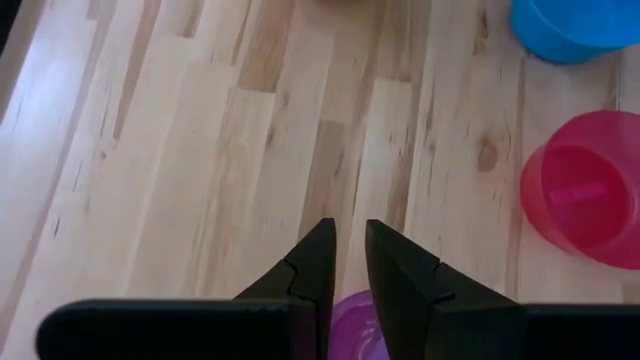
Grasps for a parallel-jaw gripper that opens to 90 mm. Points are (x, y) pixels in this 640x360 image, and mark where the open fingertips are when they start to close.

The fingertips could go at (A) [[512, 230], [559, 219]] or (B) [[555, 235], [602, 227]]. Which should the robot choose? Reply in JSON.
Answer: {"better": "A", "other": "finger_hits_object"}

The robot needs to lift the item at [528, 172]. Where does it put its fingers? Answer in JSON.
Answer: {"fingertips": [[494, 205], [556, 203]]}

